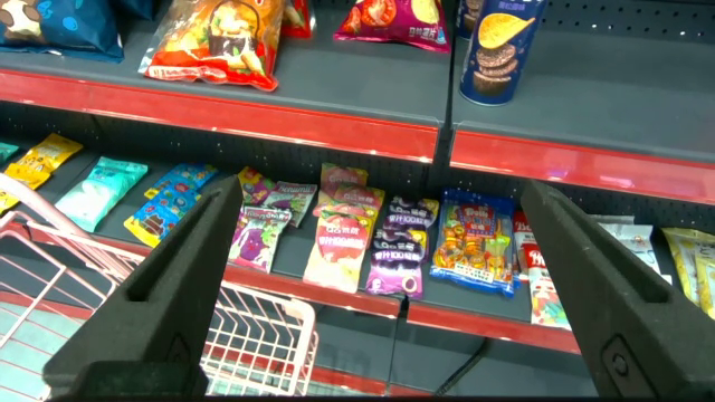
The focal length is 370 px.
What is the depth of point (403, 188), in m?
0.88
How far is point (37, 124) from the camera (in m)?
1.04
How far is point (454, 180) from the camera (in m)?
0.84
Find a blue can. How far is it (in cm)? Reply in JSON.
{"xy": [507, 22], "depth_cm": 36.7}
